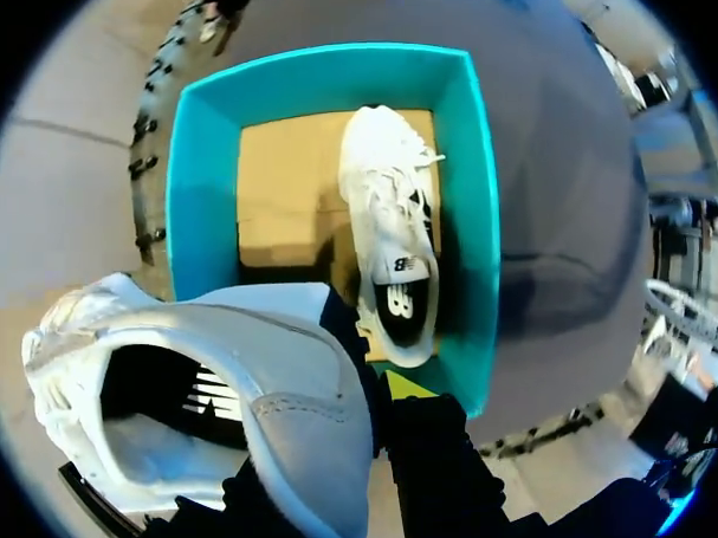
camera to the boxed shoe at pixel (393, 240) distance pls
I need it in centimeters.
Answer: Its depth is about 22.3 cm.
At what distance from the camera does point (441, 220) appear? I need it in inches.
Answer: That's 12.2 in.
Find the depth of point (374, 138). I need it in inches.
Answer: Approximately 9.3 in.
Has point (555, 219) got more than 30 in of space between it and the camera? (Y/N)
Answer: N
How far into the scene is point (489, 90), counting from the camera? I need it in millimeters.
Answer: Roughly 289 mm from the viewpoint.
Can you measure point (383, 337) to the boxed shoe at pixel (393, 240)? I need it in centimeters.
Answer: Somewhere around 9.0 cm.
